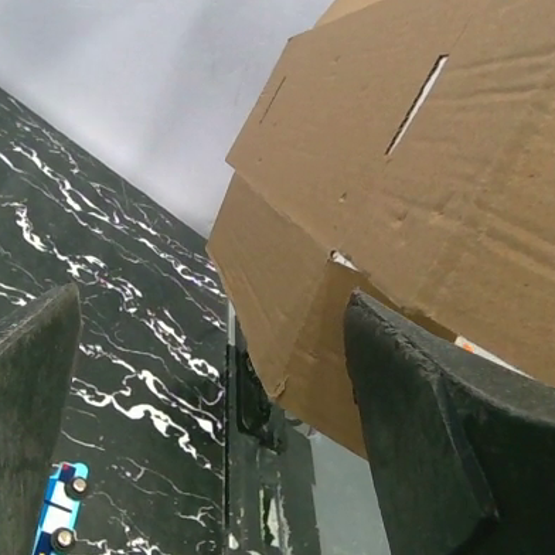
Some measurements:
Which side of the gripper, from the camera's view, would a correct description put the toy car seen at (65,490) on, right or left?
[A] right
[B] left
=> B
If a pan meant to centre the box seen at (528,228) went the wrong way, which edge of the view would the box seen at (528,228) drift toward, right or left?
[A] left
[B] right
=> B
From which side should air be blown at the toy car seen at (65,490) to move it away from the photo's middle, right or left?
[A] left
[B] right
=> B
